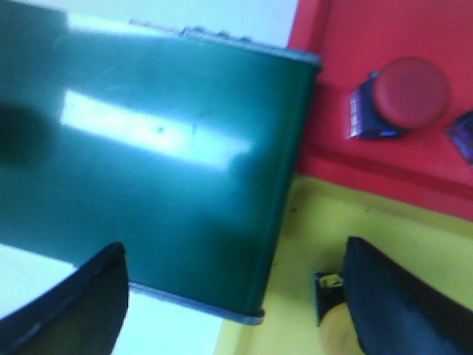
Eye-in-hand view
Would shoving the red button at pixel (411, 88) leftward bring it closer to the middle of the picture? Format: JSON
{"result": "yes"}
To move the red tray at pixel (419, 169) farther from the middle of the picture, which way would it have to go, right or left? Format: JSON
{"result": "right"}
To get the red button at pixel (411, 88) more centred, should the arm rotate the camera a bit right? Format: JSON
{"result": "yes"}
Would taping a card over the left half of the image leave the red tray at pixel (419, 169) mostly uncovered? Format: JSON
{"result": "yes"}
